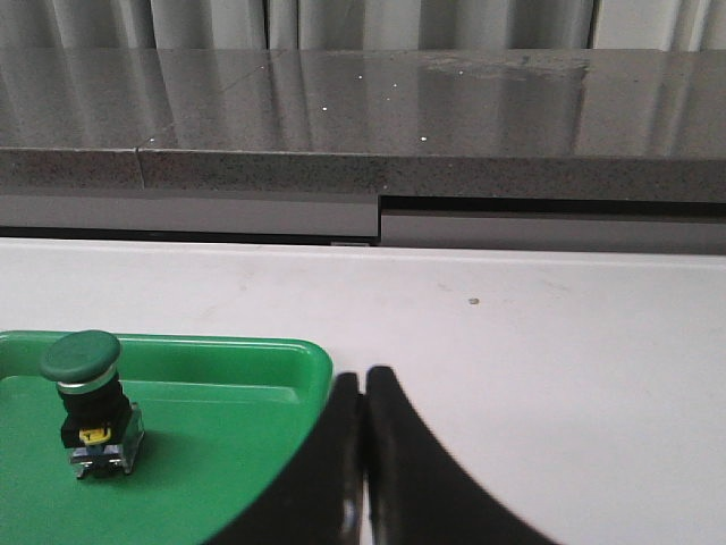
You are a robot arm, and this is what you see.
The depth at the spot at <166, 195> is 55.1 centimetres.
Measured point to point, the spot at <531, 446> and the spot at <166, 195> are 40.4 centimetres apart.
The distance between the camera and the spot at <531, 446> comes out to 33.2 centimetres.
